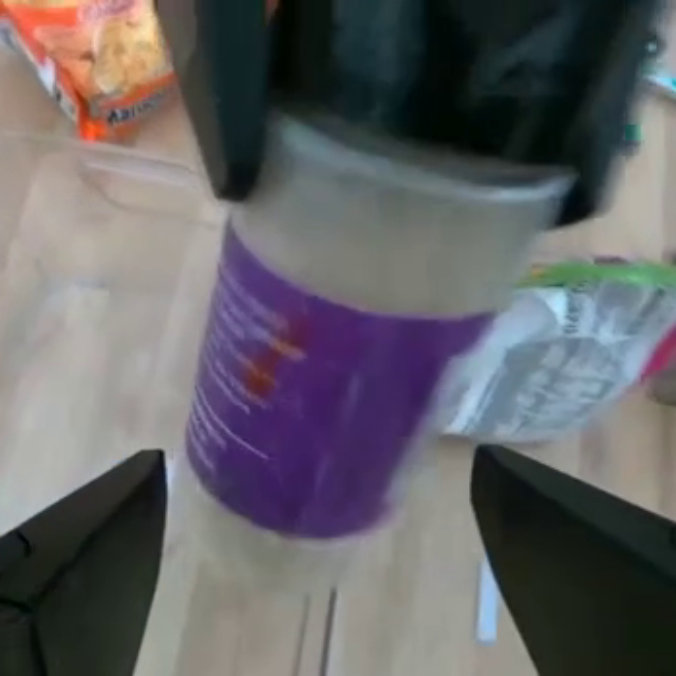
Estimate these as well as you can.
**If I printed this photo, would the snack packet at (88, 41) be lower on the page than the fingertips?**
no

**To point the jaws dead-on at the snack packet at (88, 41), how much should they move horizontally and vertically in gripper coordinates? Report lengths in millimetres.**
99 to the left, 98 up

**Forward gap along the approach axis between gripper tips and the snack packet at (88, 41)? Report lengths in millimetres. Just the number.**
269

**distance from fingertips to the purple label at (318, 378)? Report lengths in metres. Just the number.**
0.026

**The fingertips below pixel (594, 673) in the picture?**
no

